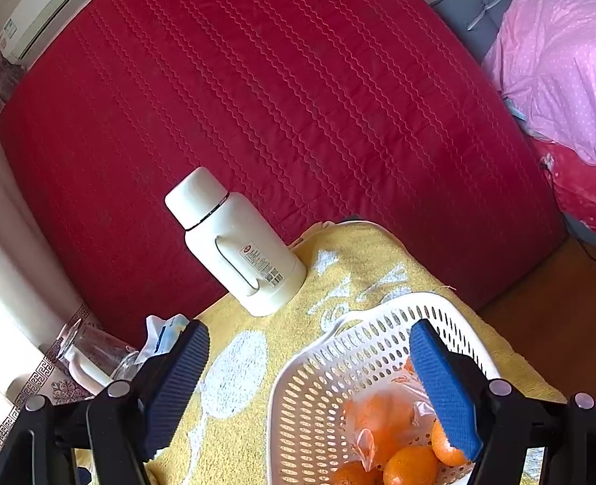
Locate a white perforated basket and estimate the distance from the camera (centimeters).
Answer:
[310, 410], 25.5 centimeters

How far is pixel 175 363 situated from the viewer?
0.092 meters

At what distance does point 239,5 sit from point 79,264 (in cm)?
115.8

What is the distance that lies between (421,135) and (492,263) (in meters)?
0.505

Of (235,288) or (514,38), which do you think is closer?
(235,288)

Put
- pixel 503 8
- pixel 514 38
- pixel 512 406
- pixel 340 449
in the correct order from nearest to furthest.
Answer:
pixel 512 406, pixel 340 449, pixel 514 38, pixel 503 8

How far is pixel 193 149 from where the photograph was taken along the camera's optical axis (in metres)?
0.973

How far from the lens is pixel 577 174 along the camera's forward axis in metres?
0.721

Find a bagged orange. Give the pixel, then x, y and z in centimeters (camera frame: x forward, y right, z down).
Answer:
[380, 413], at (19.4, 5.7, 11.9)

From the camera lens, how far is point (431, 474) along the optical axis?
15.5 cm

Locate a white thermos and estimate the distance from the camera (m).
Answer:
(238, 244), 0.453 m

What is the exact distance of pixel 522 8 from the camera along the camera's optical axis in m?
0.768

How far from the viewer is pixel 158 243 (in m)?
1.046

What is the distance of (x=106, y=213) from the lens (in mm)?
1030

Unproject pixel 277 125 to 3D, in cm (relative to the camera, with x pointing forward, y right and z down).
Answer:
(94.6, -6.5, -36.3)

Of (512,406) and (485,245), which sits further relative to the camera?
(485,245)

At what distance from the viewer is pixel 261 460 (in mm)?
274

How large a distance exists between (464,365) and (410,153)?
0.940 m

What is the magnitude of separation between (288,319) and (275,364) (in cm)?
7.5

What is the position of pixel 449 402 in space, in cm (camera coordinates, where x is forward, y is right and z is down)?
(7.9, 4.5, 4.8)
